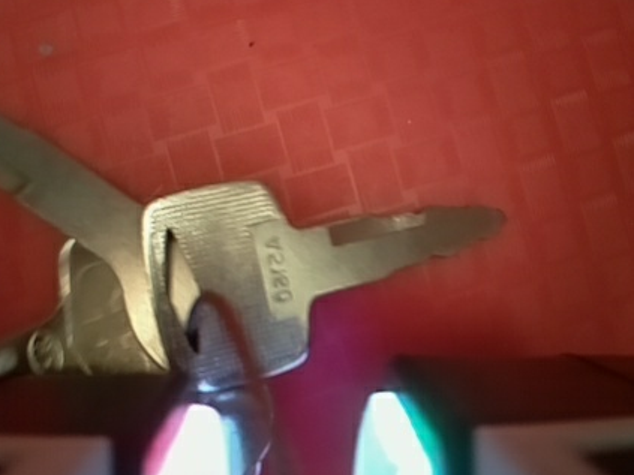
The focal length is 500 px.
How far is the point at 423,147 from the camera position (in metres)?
0.07

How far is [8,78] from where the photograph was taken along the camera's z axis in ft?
0.22

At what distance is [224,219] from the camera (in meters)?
0.07

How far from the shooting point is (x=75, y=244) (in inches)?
2.66

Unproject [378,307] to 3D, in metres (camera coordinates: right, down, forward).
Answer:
(0.009, 0.010, 0.074)

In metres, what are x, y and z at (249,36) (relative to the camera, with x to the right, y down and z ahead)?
(-0.010, -0.030, 0.071)

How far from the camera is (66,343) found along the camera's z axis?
0.07 meters

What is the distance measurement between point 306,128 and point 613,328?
57mm

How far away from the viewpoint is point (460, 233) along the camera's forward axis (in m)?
0.07

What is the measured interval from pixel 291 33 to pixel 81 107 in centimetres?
3.3

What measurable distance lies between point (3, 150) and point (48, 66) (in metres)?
0.01

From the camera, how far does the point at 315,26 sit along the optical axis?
2.85 inches

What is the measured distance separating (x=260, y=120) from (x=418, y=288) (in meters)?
0.03

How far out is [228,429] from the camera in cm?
6.9

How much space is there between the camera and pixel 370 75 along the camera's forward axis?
2.89 inches

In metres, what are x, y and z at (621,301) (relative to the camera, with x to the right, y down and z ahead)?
(0.047, 0.010, 0.079)

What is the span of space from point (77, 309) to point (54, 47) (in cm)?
3.9
